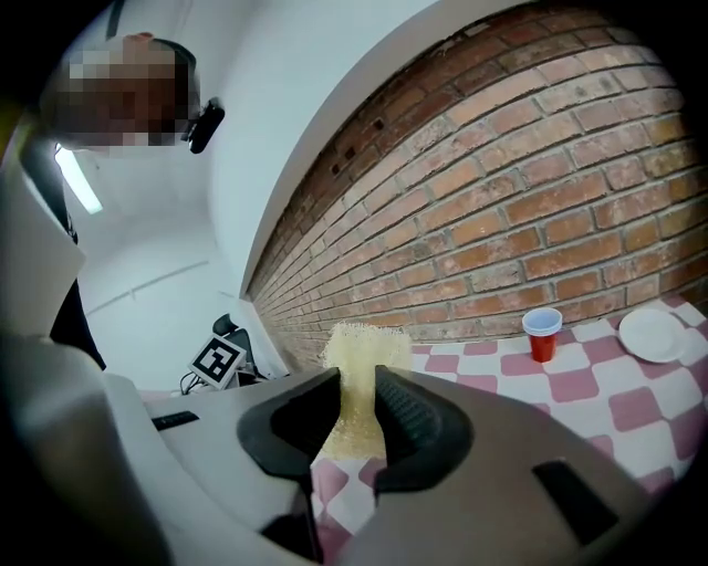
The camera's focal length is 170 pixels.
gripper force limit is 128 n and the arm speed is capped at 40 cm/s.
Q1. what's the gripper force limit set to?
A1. the gripper force limit is 128 n.

Q2. Which of these two is further from the camera: pixel (409, 179), the sponge at (361, 370)?
A2. Pixel (409, 179)

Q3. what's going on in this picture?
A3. a gripper is holding a pale yellow spongy piece over a pink and white checkered tablecloth, with a brick wall behind and a person off to the left.

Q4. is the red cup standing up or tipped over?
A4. the red cup is standing upright.

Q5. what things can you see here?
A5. a gripper, a pale yellow spongy piece, a red cup, a white plate, a checkered tablecloth, a brick wall, a black and white marker, a person

